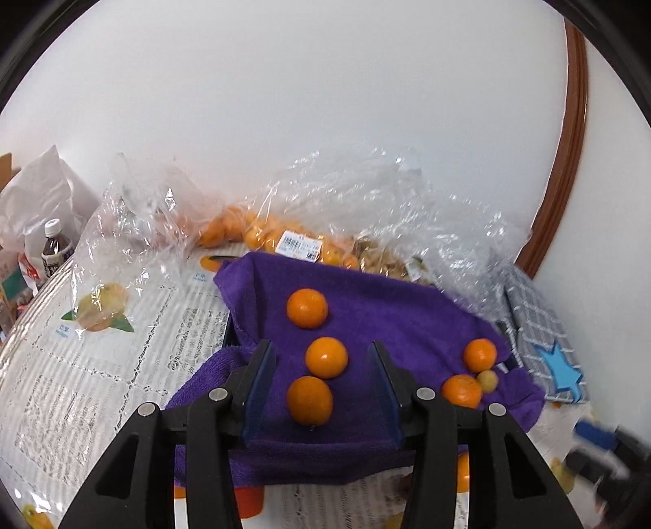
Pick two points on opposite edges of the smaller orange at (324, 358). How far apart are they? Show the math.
Physical size ~ 3.4 cm
Edge pixels: (305, 358), (348, 358)
Apparent size = 348 - 305 = 43 px
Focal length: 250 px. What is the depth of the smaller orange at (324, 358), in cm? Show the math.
Depth = focal length * physical size / apparent size = 250 * 3.4 / 43 = 19.8 cm
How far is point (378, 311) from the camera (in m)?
0.300
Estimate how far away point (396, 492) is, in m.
0.127
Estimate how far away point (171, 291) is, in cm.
23.0
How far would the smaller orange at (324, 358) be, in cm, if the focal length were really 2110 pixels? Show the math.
Depth = focal length * physical size / apparent size = 2110 * 3.4 / 43 = 166.8 cm
